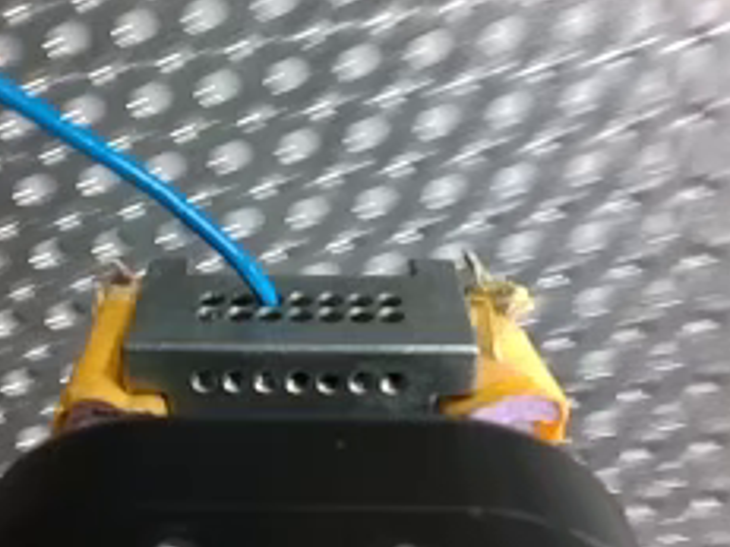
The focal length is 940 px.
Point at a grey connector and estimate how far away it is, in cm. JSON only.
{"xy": [295, 324], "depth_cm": 11.9}
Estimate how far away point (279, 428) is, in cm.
8.7
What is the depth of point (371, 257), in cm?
28.2
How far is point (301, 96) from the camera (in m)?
0.269
